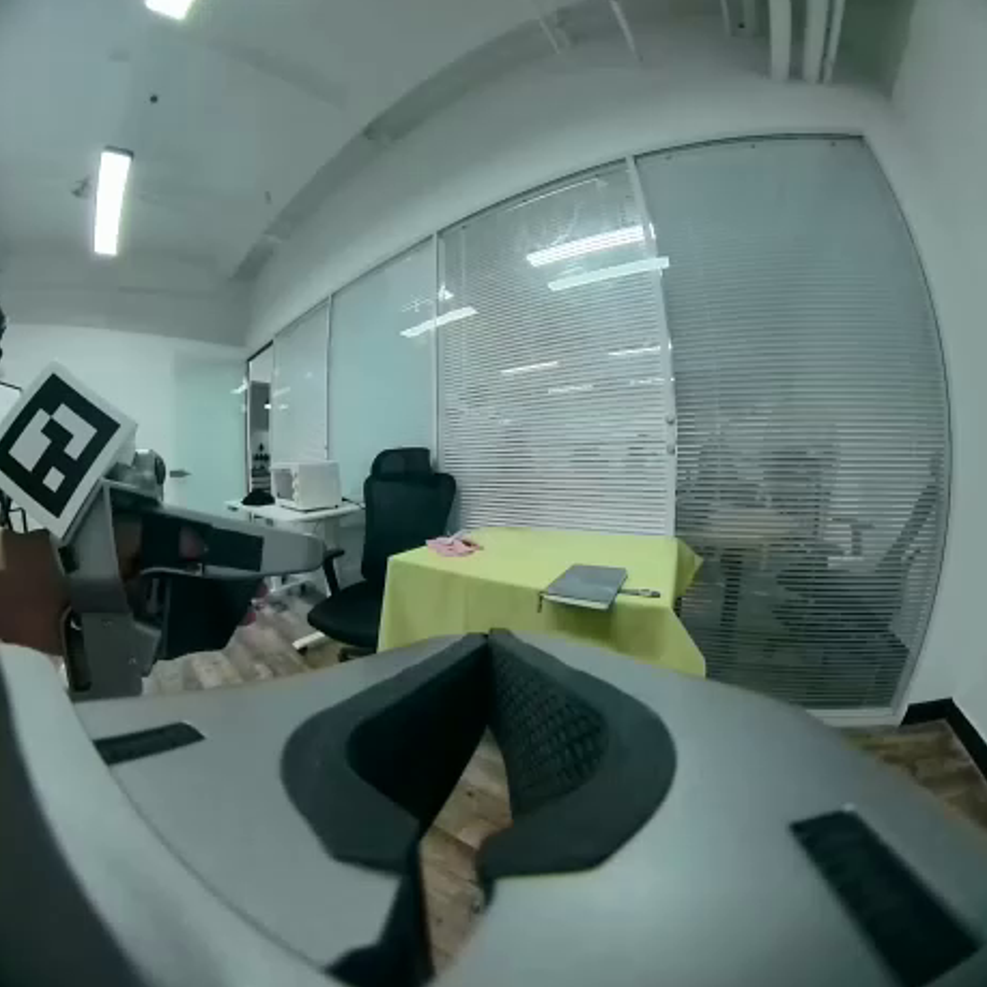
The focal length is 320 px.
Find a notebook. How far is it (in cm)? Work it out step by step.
Location: (590, 585)
Edge pixels: (554, 580), (620, 591)
Size in pixels = √((620 - 554)² + (591 - 580)²) = 67 px
Physical size ≈ 14.2 cm
Distance = focal length × physical size / size in pixels = 320 × 14.2 / 67 = 67.8 cm
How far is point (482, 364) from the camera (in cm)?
146.9
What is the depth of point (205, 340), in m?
2.691
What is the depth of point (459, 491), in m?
1.553
